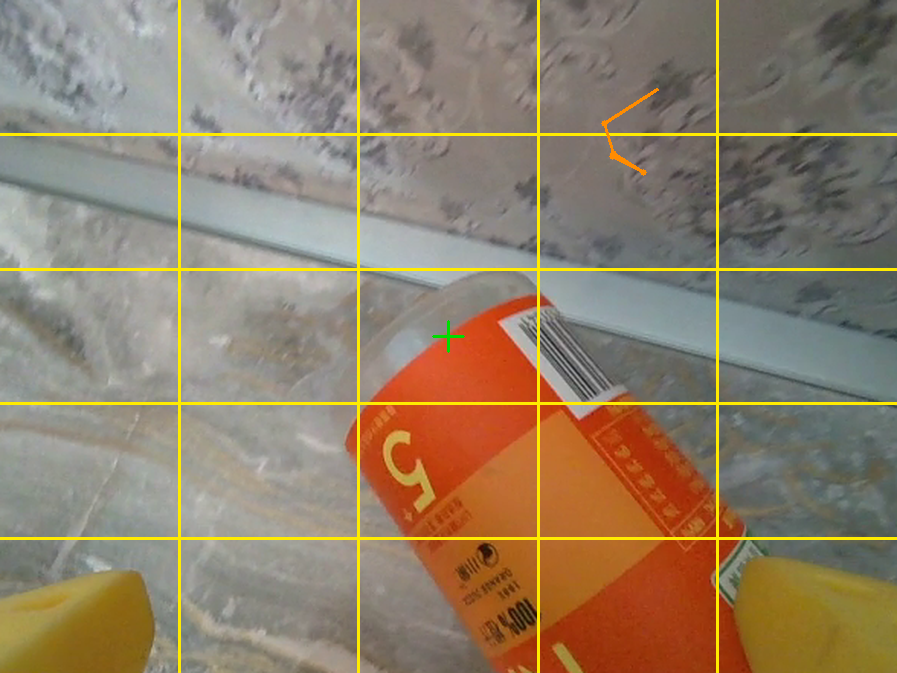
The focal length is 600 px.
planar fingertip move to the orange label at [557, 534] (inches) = right: 0.8, then up: 0.1
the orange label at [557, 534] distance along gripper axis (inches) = 0.4
